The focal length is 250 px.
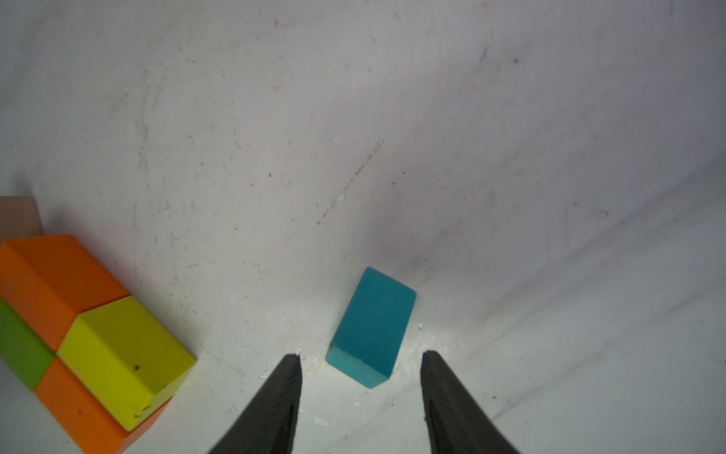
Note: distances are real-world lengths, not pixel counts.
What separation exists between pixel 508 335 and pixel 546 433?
50mm

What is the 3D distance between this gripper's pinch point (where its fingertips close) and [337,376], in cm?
6.2

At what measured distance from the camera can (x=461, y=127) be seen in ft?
0.413

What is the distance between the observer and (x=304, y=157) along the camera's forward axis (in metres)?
0.140

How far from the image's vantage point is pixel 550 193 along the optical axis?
121 mm

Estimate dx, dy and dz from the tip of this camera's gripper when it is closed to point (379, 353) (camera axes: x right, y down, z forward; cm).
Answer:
(0.9, 0.4, 1.8)

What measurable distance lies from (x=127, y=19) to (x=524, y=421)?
0.308 metres

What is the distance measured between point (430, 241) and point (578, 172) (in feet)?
0.242

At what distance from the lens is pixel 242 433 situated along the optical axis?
0.061 metres

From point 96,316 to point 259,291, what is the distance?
9.0cm

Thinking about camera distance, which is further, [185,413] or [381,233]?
[185,413]

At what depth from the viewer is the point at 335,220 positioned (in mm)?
140

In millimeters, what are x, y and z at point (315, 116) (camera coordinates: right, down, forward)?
(-23, -53, 138)

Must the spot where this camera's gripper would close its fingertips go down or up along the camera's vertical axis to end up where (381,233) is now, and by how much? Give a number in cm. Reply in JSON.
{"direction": "up", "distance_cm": 4.5}

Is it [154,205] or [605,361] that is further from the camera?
[154,205]

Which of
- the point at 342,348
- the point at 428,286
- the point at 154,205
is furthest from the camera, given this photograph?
the point at 154,205

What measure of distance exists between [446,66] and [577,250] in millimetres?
104

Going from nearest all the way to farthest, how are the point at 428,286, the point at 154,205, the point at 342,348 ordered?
the point at 342,348 → the point at 428,286 → the point at 154,205

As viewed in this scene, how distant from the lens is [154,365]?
0.144 m

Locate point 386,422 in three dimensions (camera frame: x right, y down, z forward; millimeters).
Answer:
(16, 106, 143)

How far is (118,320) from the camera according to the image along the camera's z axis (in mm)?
149

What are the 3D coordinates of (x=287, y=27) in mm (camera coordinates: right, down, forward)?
(-38, -98, 137)

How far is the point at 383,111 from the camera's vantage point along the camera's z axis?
0.432 feet

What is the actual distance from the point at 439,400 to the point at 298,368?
0.050m

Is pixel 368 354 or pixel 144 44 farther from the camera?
pixel 144 44

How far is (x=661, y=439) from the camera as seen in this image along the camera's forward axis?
0.395 ft

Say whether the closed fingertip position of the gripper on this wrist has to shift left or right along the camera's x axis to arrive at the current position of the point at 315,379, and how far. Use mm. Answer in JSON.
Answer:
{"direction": "left", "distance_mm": 26}
